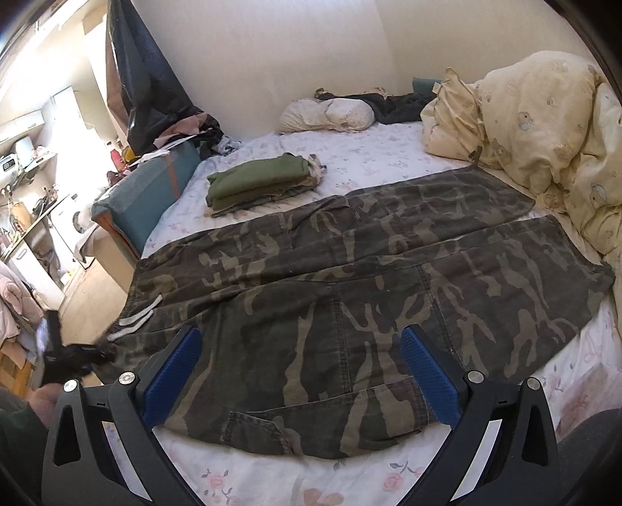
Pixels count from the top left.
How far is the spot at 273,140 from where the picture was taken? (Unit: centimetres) 121.5 cm
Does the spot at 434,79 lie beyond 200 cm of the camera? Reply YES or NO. NO
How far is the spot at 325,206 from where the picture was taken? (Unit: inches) 19.3 in
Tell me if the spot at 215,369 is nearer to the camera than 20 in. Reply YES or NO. YES
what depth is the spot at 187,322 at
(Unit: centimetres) 34.0 cm
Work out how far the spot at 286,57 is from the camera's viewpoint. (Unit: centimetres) 115.9 cm
